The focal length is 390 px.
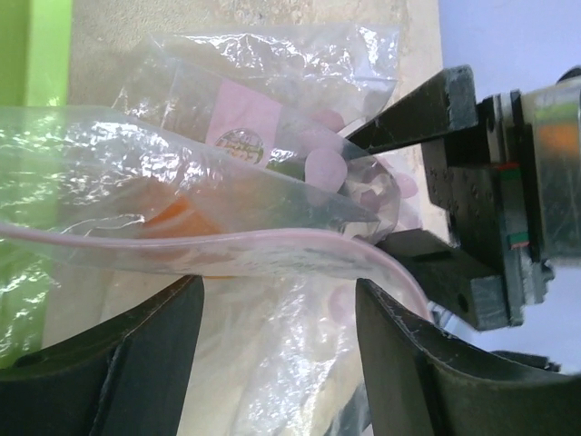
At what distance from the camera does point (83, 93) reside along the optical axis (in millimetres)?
172

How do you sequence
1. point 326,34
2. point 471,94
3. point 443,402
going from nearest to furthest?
point 443,402
point 471,94
point 326,34

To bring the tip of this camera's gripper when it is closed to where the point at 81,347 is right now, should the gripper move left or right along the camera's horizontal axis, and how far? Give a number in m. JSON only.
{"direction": "left", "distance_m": 0.038}

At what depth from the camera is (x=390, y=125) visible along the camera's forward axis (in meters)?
0.173

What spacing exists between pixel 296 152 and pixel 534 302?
0.117m

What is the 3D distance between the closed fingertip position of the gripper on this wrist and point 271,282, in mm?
119

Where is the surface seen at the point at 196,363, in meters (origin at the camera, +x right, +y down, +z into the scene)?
(-0.054, 0.084, 0.226)

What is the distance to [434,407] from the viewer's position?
64 millimetres

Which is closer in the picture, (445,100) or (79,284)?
(445,100)

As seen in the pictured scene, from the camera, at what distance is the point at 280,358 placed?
0.282 meters

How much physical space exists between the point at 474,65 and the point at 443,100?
0.509m

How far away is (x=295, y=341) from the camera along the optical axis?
0.958 feet

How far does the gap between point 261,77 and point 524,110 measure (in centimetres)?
16.7

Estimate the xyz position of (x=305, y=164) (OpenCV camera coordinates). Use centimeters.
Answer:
(0.7, -2.5, 18.4)

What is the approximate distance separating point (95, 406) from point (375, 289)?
0.277 ft

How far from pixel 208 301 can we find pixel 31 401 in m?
0.179

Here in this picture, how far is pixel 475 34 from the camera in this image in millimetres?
548

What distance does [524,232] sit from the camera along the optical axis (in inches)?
5.35

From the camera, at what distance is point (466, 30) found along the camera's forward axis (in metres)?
0.553

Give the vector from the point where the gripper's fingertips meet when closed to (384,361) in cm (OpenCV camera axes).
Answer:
(2.8, 1.1, -5.1)

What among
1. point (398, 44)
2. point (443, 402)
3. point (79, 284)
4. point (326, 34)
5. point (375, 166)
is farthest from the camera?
point (398, 44)

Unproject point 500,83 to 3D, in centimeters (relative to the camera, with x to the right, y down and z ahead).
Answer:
(30.0, -19.2, 55.0)

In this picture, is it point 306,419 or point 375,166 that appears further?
point 306,419

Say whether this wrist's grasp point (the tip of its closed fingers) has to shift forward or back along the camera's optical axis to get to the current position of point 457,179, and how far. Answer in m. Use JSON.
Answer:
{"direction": "forward", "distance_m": 0.022}

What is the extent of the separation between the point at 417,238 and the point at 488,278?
6.1 cm

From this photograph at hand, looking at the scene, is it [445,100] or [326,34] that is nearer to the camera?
[445,100]

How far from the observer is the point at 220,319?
237 millimetres
